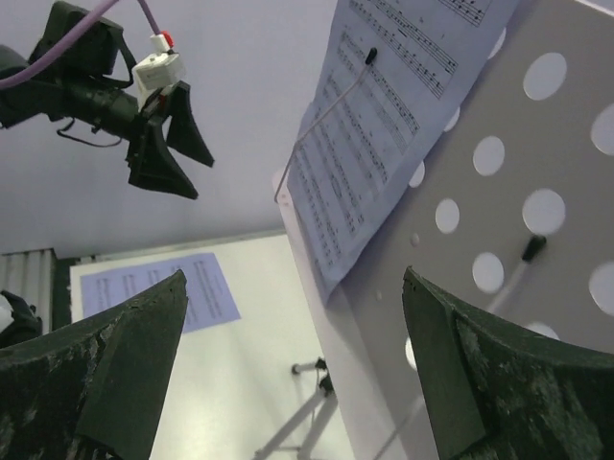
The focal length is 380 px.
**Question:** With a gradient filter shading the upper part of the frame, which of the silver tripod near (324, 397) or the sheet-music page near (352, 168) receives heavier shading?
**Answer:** The sheet-music page.

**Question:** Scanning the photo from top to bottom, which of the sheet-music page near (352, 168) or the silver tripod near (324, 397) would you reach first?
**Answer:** The sheet-music page.

